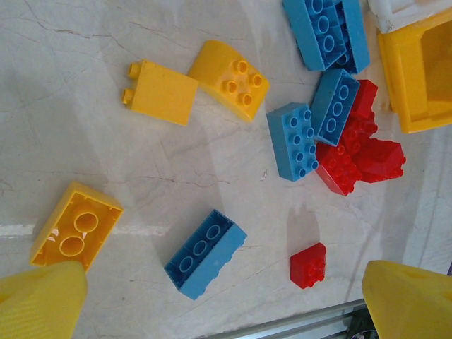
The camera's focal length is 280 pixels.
### Which direction would be a mistaken instruction for sliding from the yellow lego at (228, 78) over to the yellow brick at (75, 231) in this image, right or left?
Right.

### To slide the yellow brick at (75, 231) horizontally in the image until it touches the blue brick at (196, 264), which way does the yellow brick at (75, 231) move, right or left?
Right.

